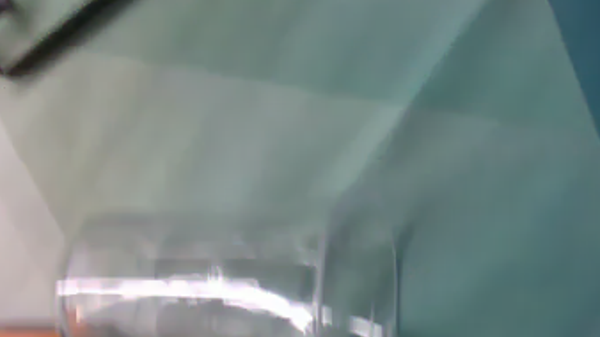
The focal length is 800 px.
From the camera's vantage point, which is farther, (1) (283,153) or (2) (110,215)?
(2) (110,215)

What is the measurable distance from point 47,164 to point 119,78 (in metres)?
0.061

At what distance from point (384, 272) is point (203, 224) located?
0.096 meters

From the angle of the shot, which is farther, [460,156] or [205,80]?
[205,80]

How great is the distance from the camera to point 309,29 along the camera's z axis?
38.9cm

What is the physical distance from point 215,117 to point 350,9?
86 mm

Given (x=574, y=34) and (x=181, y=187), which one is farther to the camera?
(x=181, y=187)

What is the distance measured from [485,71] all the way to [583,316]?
0.117m

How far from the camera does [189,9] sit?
1.354 ft

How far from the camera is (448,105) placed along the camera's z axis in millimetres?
364

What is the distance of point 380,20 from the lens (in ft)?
1.235

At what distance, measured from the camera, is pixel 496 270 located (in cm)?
35.3

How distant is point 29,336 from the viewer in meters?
0.391

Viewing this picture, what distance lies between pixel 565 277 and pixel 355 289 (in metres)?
0.096

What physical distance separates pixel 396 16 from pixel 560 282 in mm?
143

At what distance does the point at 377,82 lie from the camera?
1.234 ft

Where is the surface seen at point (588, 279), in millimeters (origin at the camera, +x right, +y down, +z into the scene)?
(125, 48, 339)

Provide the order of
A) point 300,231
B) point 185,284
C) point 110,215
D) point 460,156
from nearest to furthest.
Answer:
point 185,284 < point 460,156 < point 300,231 < point 110,215

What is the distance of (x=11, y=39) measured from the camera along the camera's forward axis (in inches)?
17.64

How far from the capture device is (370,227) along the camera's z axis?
0.374 metres

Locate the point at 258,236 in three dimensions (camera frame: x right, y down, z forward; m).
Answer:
(-0.020, 0.033, 0.394)

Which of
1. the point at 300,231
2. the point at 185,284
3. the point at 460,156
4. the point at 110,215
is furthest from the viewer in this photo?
the point at 110,215

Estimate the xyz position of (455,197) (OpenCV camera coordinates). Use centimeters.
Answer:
(7.1, 1.3, 36.1)
